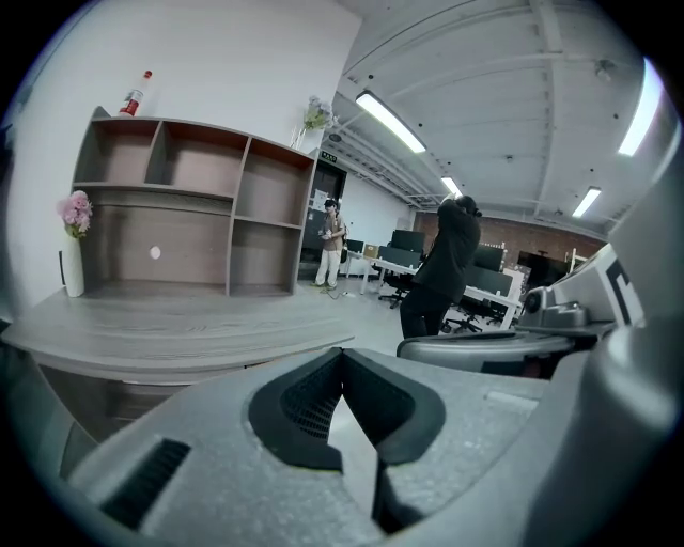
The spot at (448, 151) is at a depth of 211.4 cm.
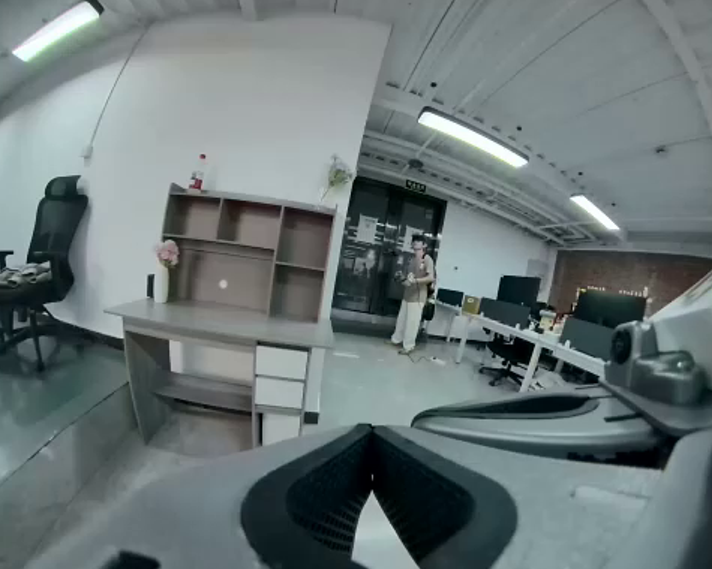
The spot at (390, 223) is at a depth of 395.5 cm.
